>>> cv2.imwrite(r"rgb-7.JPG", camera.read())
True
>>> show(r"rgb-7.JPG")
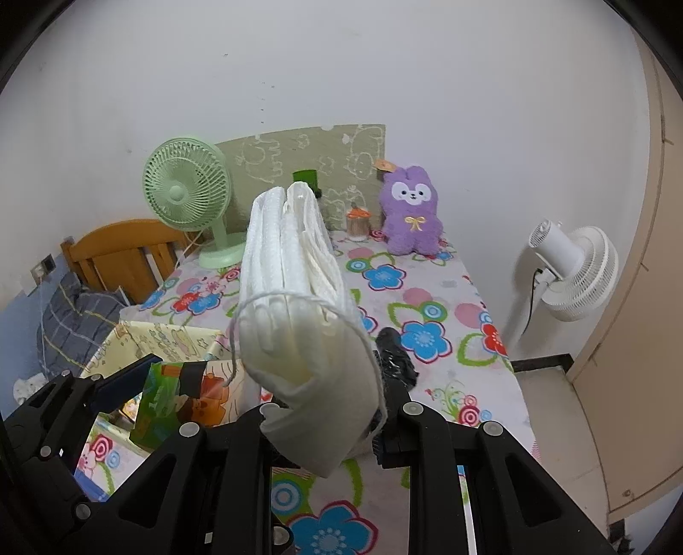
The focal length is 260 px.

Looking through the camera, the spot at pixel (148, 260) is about 80.4 cm away.
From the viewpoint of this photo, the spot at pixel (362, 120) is 53.6 cm away.
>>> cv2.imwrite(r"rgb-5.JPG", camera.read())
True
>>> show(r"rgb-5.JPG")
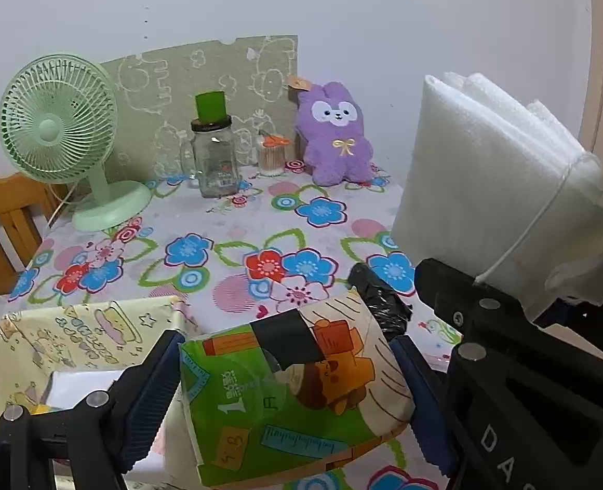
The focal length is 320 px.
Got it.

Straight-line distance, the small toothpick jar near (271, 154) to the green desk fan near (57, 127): 39.9 cm.
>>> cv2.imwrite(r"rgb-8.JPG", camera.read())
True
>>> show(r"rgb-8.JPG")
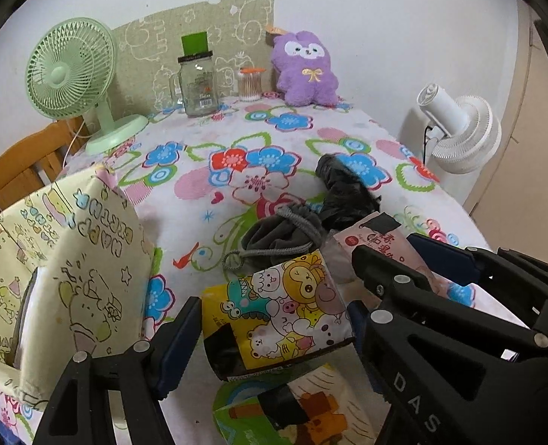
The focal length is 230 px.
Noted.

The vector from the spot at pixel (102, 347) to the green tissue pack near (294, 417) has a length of 10.8 cm.
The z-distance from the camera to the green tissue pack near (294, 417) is 8.0 cm.
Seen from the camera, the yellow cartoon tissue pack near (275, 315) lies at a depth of 10.6 cm.
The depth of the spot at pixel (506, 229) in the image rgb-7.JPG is 65.3 cm.
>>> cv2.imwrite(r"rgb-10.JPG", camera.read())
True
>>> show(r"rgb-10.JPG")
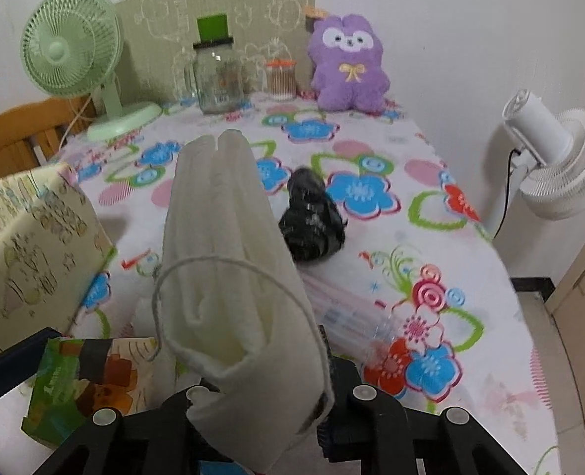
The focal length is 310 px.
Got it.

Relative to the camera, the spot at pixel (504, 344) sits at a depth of 17.1 cm.
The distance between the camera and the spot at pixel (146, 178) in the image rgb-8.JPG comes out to 28.4 cm.
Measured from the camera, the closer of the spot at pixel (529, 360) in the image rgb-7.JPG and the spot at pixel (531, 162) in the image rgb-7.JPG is the spot at pixel (531, 162) in the image rgb-7.JPG.
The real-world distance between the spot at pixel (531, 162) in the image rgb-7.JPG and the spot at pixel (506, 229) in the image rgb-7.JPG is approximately 22.4 cm.
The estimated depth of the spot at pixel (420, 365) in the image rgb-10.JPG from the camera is 16.9 cm.
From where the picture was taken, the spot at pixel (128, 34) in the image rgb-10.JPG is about 51.0 cm away.
